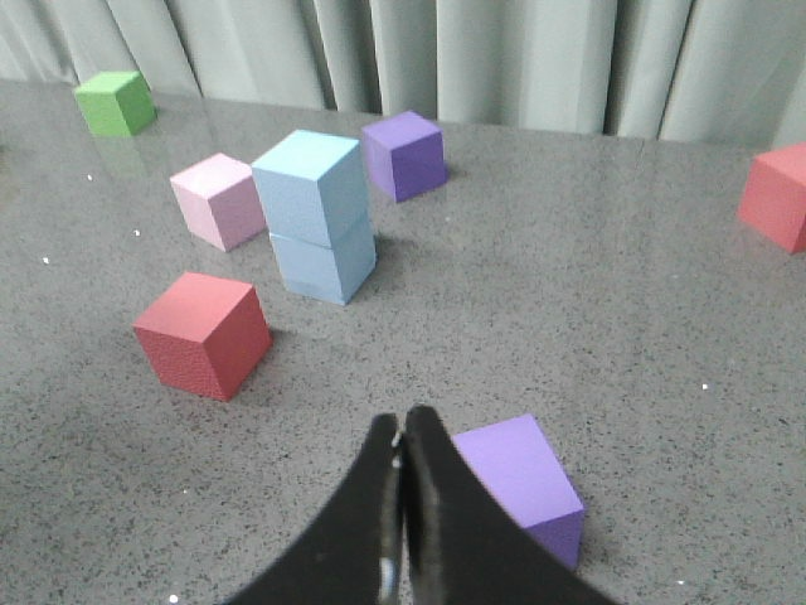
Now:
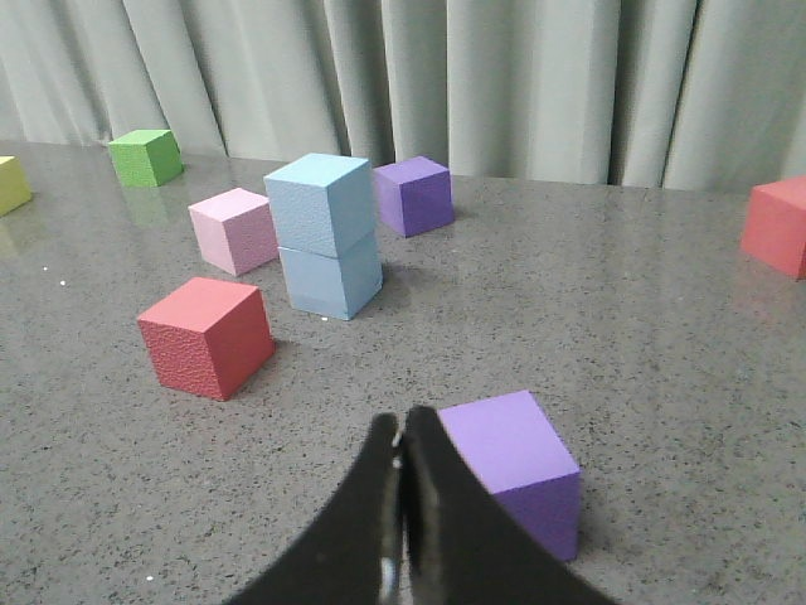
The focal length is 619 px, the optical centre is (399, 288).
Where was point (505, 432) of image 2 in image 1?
[510, 465]
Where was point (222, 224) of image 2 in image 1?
[207, 202]
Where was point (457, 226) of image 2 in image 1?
[450, 187]
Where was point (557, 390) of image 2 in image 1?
[555, 385]
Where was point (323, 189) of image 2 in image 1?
[313, 182]
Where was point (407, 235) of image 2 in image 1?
[398, 199]
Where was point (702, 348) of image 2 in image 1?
[696, 335]
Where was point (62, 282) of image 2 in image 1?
[45, 260]
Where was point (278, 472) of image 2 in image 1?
[287, 481]
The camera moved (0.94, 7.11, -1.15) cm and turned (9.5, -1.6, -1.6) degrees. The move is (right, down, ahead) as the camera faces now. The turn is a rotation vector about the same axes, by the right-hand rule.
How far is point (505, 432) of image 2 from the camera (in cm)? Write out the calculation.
In image 1: (510, 465)
Lens distortion: small
With the camera's turn undone = (510, 465) rotated by (-9.5, 1.6, 1.6) degrees = (529, 588)
Shift in y = 588 - 432 = 156 px
Pixels from centre = 588 - 288 = 300 px
Depth = (focal length * move down - pixels from centre * move ahead) / shift = (619 * 7.11 - 300 * (-1.15)) / 156 = (4401.09 - (-345)) / 156 = 4746.09 / 156 = 30.4 cm
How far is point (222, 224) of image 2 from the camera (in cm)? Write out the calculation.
In image 1: (207, 202)
Lens distortion: small
With the camera's turn undone = (207, 202) rotated by (-9.5, 1.6, 1.6) degrees = (229, 300)
Shift in y = 300 - 224 = 76 px
Pixels from centre = 300 - 288 = 12 px
Depth = (focal length * move down - pixels from centre * move ahead) / shift = (619 * 7.11 - 12 * (-1.15)) / 76 = (4401.09 - (-13.8)) / 76 = 4414.89 / 76 = 58.1 cm
